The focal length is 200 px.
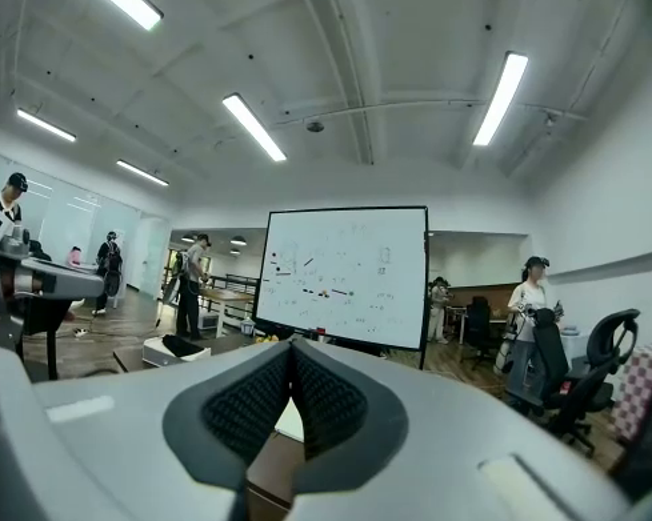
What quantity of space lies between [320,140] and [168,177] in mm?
4553

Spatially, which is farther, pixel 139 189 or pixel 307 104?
pixel 139 189

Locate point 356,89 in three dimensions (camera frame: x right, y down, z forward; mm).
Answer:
(453, -2087, 2034)

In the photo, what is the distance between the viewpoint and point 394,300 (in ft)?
4.090

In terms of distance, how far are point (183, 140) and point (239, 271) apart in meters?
3.341

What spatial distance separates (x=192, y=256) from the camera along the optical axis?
2578mm

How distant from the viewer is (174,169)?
4063mm

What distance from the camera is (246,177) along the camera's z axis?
412.8cm

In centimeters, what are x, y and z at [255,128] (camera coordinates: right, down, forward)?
(-76.7, -150.8, 192.5)

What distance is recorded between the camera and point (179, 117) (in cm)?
252.0

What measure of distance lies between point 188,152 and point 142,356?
187.08 inches

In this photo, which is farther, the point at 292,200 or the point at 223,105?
the point at 292,200

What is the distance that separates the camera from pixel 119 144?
106.74 inches

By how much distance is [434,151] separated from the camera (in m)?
2.999

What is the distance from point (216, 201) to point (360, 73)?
4064mm

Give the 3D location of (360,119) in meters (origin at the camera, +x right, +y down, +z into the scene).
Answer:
(0.536, -1.934, 2.439)

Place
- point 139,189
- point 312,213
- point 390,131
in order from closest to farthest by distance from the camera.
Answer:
point 312,213, point 390,131, point 139,189

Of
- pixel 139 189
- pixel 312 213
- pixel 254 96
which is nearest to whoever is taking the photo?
pixel 312 213

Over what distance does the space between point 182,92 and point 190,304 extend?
3.332m

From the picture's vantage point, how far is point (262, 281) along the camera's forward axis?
1.552m

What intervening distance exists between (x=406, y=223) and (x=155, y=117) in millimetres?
4479

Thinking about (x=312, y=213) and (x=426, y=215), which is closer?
(x=426, y=215)

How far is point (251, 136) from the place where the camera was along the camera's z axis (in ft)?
10.364
